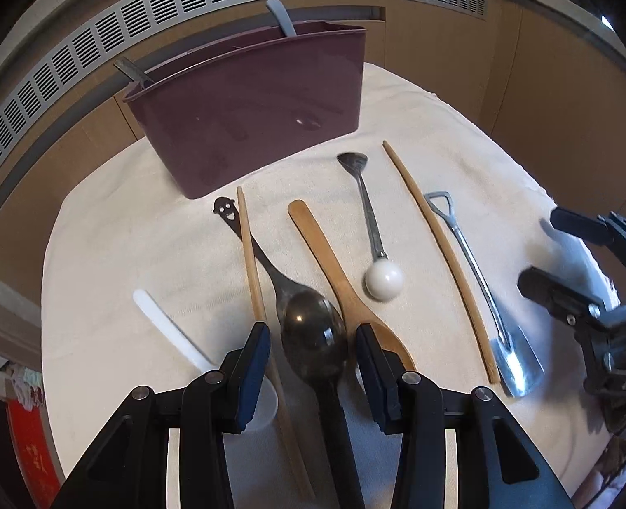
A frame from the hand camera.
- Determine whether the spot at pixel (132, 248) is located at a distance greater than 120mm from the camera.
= Yes.
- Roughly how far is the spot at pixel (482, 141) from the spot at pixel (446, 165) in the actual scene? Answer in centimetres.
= 7
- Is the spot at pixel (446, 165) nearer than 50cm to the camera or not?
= Yes.
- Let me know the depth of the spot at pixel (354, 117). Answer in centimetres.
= 21
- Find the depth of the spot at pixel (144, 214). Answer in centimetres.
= 19
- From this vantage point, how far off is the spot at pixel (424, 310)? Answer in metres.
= 0.13
